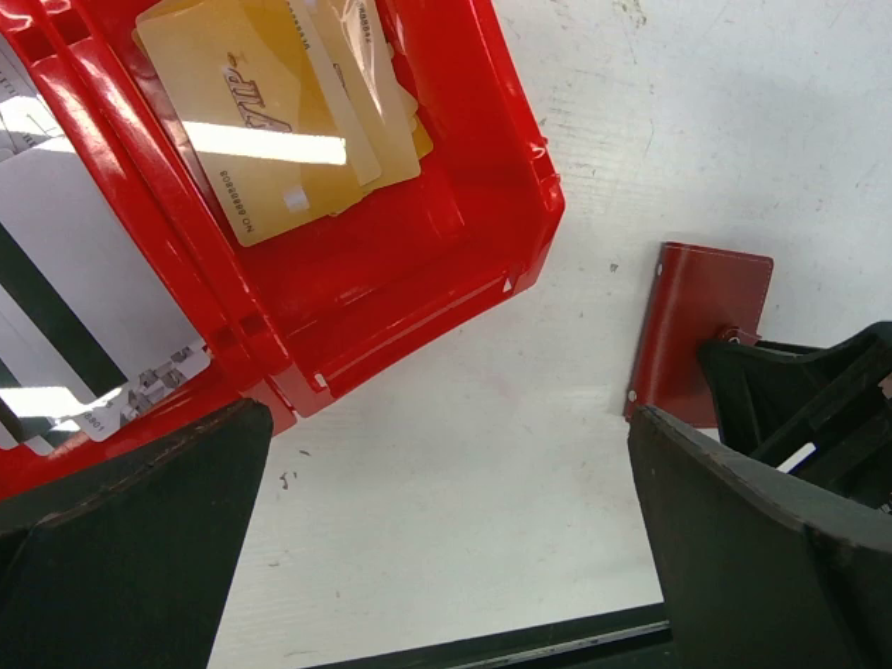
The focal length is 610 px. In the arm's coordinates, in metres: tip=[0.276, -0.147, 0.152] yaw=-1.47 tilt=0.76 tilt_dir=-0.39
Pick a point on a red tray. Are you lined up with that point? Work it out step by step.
Red tray: pixel (318, 304)
Going straight down, the gripper lands at: (341, 326)
Offset right in the image: about -0.004 m
Offset up in the image: about 0.005 m
Image right, in the arm's axes = (cos(yaw), sin(yaw)) = (cos(-1.47), sin(-1.47)) = (0.101, -0.995)
Image up, in the arm's axes = (-sin(yaw), cos(yaw)) = (0.995, 0.101)
Move = offset right * image right + offset up * image up = -0.004 * (0.101, -0.995) + 0.005 * (0.995, 0.101) = (0.005, 0.004) m
Goal = tip + move = (0.276, -0.147) + (0.005, 0.004) = (0.281, -0.143) m
Length of the move = sqrt(0.005^2 + 0.004^2) = 0.006 m
Lined up (within 0.02 m)? 0.006 < 0.02, so yes
